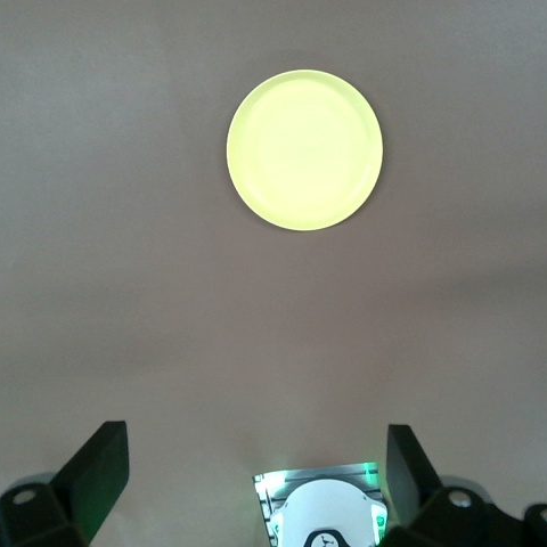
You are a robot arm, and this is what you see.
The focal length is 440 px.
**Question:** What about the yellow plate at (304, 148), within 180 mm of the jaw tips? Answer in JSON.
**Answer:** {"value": false}

